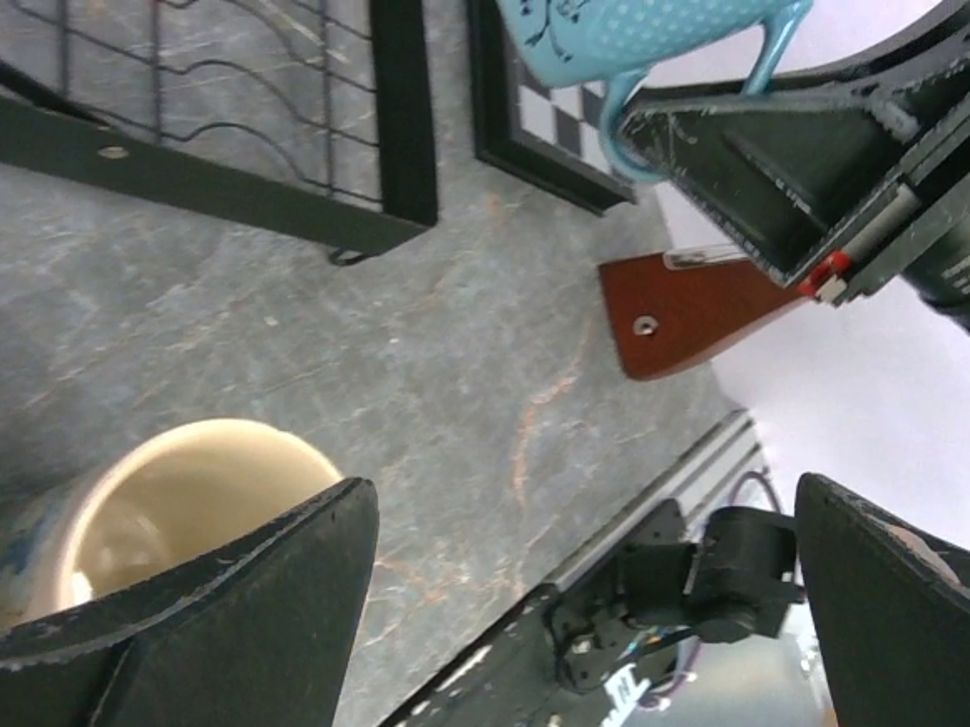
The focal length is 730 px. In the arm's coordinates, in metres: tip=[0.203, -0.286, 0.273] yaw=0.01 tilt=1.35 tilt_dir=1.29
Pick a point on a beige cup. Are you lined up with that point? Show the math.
Beige cup: at (218, 475)
Spot straight below the gripper: (108, 576)
Offset right in the image ≈ -0.004 m
Offset up in the image ≈ 0.027 m
Image right, in the arm's axes = (cos(yaw), sin(yaw)) = (cos(0.01), sin(0.01)) = (1.000, 0.010)
Image up, in the arm's axes = (-sin(yaw), cos(yaw)) = (-0.010, 1.000)
Move = offset right × image right + offset up × image up = -0.004 × (1.000, 0.010) + 0.027 × (-0.010, 1.000) = (-0.004, 0.027) m
Goal = tip + move = (0.203, -0.286) + (-0.004, 0.027) = (0.199, -0.259) m
Distance to move = √((-0.004)² + 0.027²) = 0.027 m
Lined up (within 0.02 m)? 0.027 ≥ 0.02, so no
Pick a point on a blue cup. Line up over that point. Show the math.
Blue cup: at (587, 40)
Spot straight below the gripper: (108, 576)
Offset right in the image ≈ 0.025 m
Offset up in the image ≈ 0.150 m
Image right, in the arm's axes = (cos(yaw), sin(yaw)) = (cos(0.01), sin(0.01)) = (1.000, 0.010)
Image up, in the arm's axes = (-sin(yaw), cos(yaw)) = (-0.010, 1.000)
Move = offset right × image right + offset up × image up = 0.025 × (1.000, 0.010) + 0.150 × (-0.010, 1.000) = (0.024, 0.150) m
Goal = tip + move = (0.203, -0.286) + (0.024, 0.150) = (0.227, -0.136) m
Distance to move = √(0.024² + 0.150²) = 0.152 m
Lined up already (within 0.02 m)? 0.152 ≥ 0.02, so no
